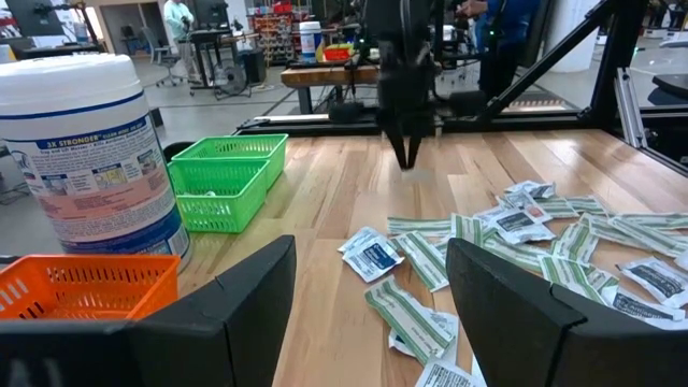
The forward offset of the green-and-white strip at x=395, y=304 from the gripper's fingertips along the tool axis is 159 mm.
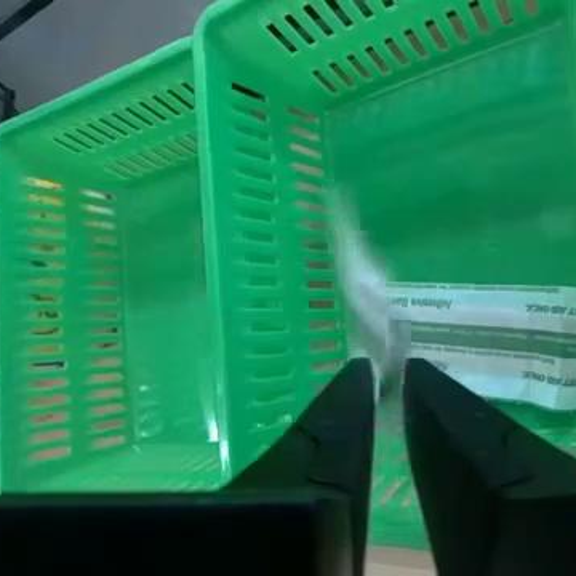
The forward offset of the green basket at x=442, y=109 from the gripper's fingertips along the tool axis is 90 mm.
